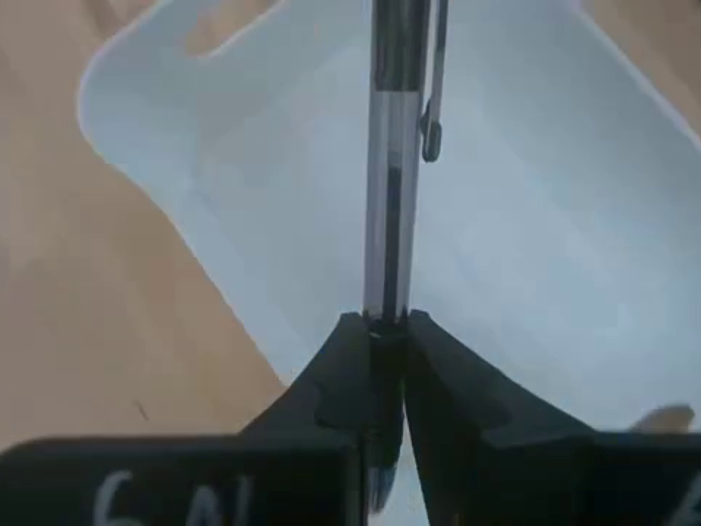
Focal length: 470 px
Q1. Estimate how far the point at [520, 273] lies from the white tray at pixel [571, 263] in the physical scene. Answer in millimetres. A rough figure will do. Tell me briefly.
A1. roughly 23 mm

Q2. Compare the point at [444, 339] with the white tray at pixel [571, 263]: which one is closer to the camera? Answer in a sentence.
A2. The point at [444, 339] is in front.

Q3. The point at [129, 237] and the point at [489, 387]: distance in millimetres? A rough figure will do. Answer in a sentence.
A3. I get 209 mm.

